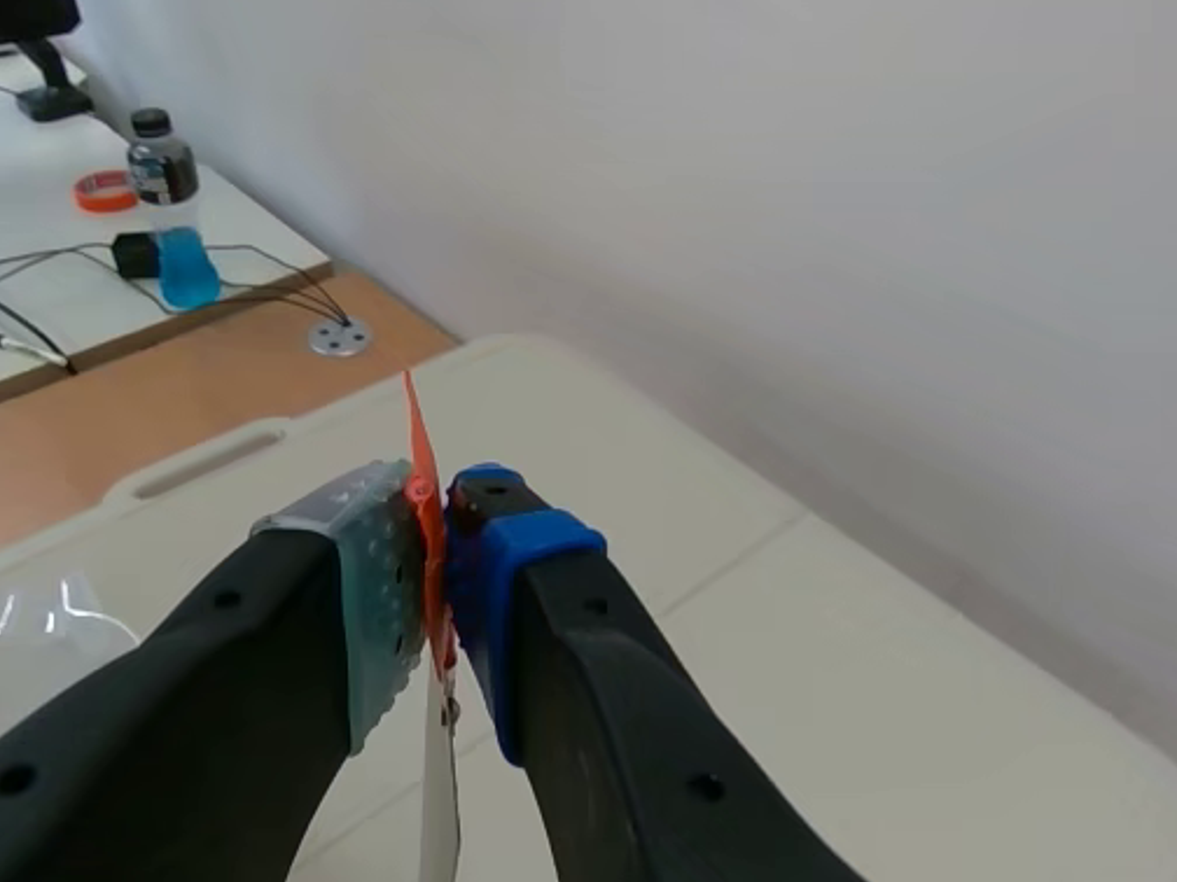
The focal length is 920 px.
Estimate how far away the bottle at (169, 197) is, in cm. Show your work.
Physical span ≈ 22.0 cm
Endpoints: (147, 110), (198, 304)
Apparent span = sqrt((198 - 147)^2 + (304 - 110)^2) = 201 px
Distance = focal length * physical span / apparent span = 920 * 22.0 / 201 = 100.7 cm
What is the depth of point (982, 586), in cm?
66.8
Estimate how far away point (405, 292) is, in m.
1.119
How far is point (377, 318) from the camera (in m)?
1.094
